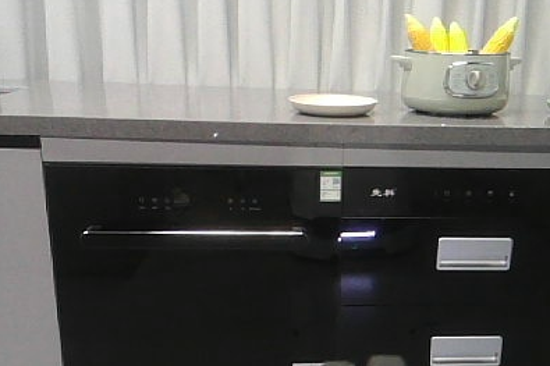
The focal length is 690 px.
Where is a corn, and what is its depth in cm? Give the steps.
Position in the image: (500, 42)
Edge pixels: (491, 53), (518, 19)
Size in the image = sqrt((518 - 491)^2 + (53 - 19)^2) = 43 px
Real size: about 9.5 cm
Distance from the camera = focal length * real size / size in the image = 690 * 9.5 / 43 = 152.4 cm
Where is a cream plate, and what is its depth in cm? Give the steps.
Position in the image: (316, 102)
Edge pixels: (293, 105), (375, 105)
Size in the image = 375 - 293 = 82 px
Real size: about 17.5 cm
Distance from the camera = focal length * real size / size in the image = 690 * 17.5 / 82 = 147.3 cm
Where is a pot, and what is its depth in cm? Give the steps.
Position in the image: (447, 84)
Edge pixels: (403, 81), (507, 85)
Size in the image = sqrt((507 - 403)^2 + (85 - 81)^2) = 104 px
Real size: about 22.6 cm
Distance from the camera = focal length * real size / size in the image = 690 * 22.6 / 104 = 149.9 cm
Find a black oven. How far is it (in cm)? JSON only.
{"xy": [212, 283], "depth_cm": 143.5}
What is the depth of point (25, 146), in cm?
131.6
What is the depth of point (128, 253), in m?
1.396
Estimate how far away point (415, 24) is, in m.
1.496
